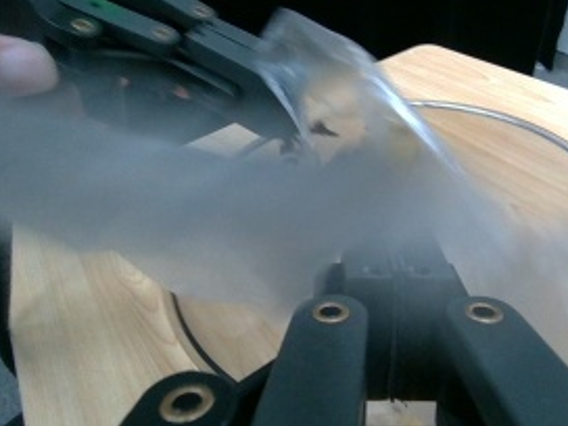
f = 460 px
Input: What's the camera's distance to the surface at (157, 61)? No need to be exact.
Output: 16 cm
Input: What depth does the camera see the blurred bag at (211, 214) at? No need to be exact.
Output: 15 cm
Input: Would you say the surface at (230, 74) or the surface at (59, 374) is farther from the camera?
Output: The surface at (59, 374)
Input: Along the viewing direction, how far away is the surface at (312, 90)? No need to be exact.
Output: 16 cm
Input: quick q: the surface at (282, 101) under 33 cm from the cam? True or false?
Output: True
